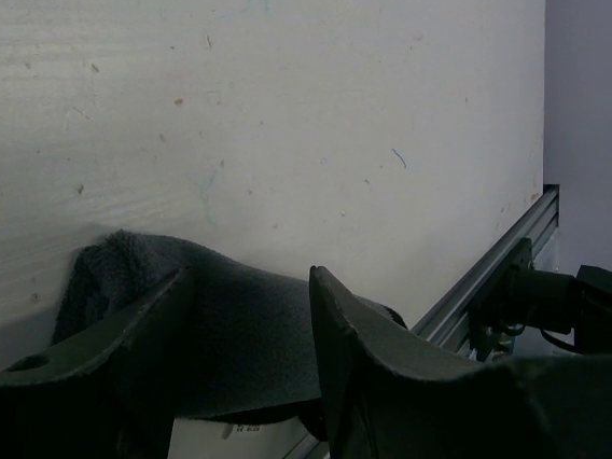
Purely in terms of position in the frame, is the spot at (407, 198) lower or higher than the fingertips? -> higher
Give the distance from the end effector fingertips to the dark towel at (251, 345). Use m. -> 0.029 m
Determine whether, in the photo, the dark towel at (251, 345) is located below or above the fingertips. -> below
